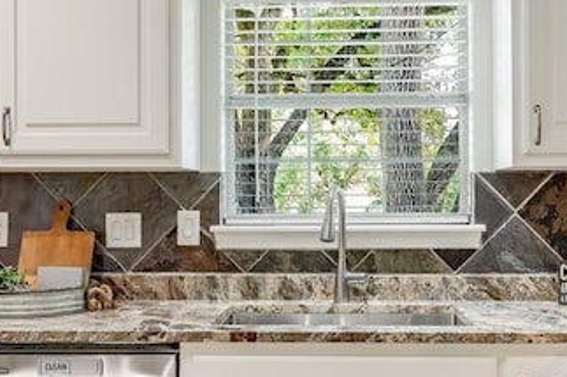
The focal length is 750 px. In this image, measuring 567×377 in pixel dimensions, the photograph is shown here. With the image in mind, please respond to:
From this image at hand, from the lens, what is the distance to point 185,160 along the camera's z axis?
2366 mm

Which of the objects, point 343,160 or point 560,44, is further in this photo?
point 343,160

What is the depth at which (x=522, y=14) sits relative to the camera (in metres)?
2.27

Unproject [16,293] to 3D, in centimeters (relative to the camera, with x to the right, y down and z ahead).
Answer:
(-77, 31, 223)

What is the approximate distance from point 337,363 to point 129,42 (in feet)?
3.76

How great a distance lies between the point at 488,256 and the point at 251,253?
817 millimetres

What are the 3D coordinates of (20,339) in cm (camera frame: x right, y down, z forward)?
(-69, 40, 203)

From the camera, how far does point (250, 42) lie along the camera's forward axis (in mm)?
2678

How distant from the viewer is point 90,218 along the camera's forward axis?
266 centimetres

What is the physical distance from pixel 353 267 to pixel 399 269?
16 centimetres

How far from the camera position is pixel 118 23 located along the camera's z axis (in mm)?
2328

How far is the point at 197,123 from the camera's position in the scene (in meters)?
2.59

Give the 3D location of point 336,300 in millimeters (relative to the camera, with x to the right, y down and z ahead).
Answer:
(176, 373, 2482)

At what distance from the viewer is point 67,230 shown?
8.69 ft

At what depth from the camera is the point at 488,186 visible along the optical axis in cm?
257

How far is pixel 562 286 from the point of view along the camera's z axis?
237 centimetres

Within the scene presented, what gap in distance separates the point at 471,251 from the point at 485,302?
18 centimetres

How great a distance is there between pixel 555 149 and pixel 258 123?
102 centimetres

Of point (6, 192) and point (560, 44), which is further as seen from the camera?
point (6, 192)

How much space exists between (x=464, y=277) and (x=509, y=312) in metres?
0.31
